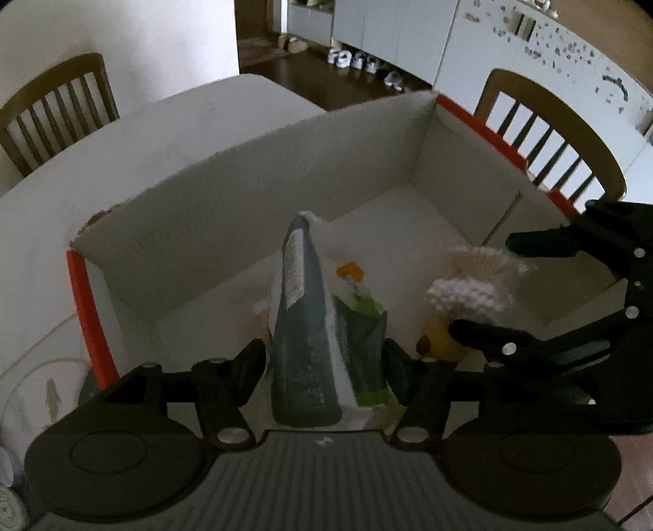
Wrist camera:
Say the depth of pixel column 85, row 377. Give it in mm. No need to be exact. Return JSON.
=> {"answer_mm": 179}
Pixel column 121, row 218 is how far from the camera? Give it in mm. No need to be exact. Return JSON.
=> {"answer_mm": 128}
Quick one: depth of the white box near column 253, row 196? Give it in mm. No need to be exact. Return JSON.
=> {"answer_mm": 183}
